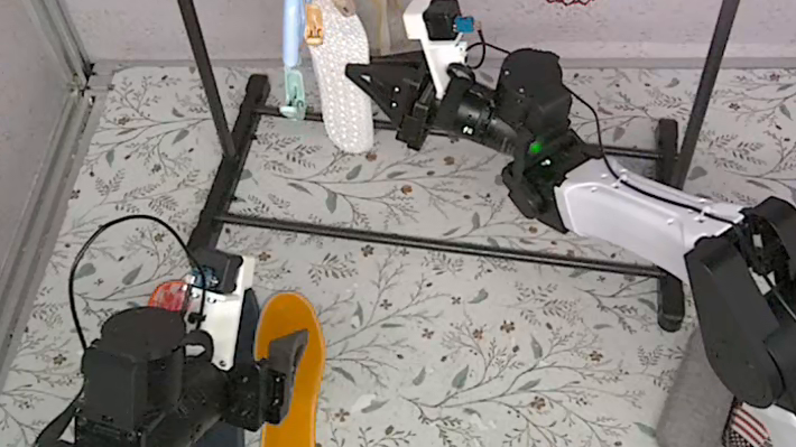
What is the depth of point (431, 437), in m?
0.888
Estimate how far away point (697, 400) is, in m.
0.876
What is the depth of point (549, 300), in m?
0.993
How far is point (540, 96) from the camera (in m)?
0.737
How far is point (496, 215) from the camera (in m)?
1.070
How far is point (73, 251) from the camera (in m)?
1.037
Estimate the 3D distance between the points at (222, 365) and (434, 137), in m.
0.540
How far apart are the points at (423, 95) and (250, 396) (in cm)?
31.1
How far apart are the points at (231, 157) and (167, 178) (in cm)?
9.2
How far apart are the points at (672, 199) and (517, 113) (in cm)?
16.6
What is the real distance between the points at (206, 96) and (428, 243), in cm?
32.3
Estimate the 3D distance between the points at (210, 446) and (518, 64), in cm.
50.8
